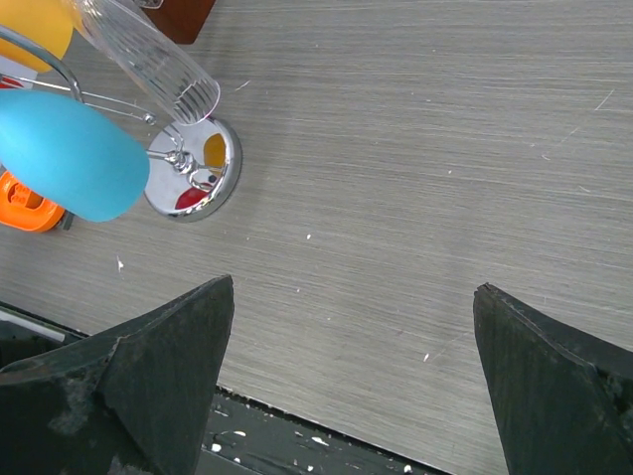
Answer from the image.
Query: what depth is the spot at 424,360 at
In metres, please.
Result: approximately 0.420 m
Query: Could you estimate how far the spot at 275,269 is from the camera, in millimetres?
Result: approximately 511 mm
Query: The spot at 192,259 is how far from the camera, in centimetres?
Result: approximately 56.2 cm
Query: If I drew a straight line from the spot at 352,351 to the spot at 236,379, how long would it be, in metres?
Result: approximately 0.144 m
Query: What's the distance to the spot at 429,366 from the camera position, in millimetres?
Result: approximately 417 mm
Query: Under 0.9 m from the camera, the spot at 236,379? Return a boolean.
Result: true
